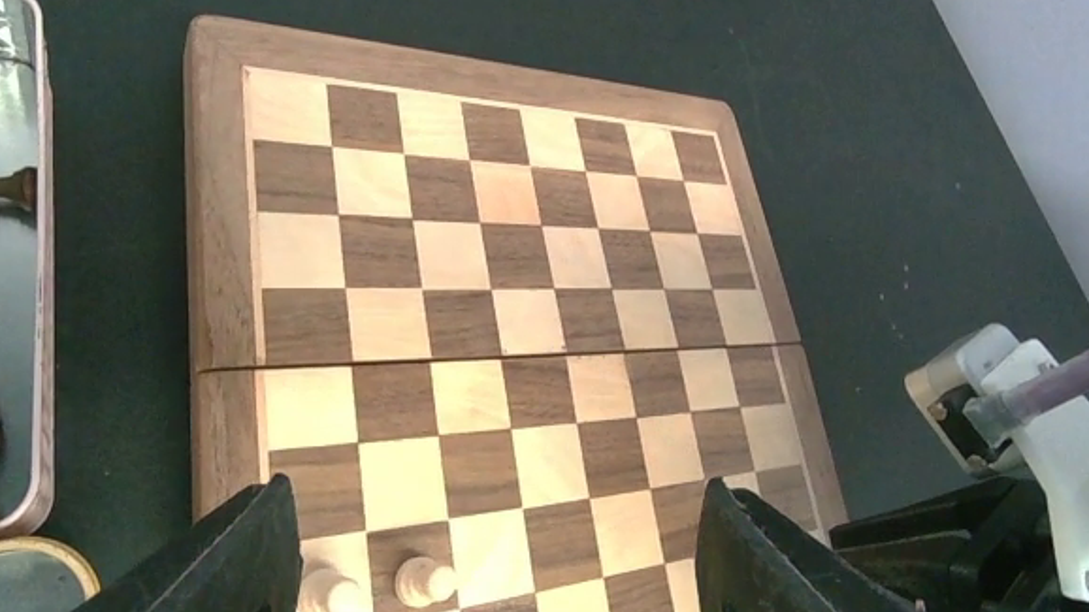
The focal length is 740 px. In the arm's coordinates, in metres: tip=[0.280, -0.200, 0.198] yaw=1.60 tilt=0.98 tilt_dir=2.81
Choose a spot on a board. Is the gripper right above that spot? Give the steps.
Board: at (490, 311)
Where the gripper would land: (245, 578)
Gap right in the image ≈ 0.077 m
Gap up in the image ≈ 0.102 m
Image right, in the arm's axes = (cos(yaw), sin(yaw)) = (cos(1.60), sin(1.60)) = (-0.029, 1.000)
Image up, in the arm's axes = (-sin(yaw), cos(yaw)) = (-1.000, -0.029)
Move = gap right * image right + gap up * image up = 0.077 * (-0.029, 1.000) + 0.102 * (-1.000, -0.029) = (-0.104, 0.074) m
Goal = tip + move = (0.280, -0.200) + (-0.104, 0.074) = (0.176, -0.126) m
Length of the move = sqrt((-0.104)^2 + 0.074^2) = 0.128 m
Lined up (within 0.02 m)? 0.128 >= 0.02, so no
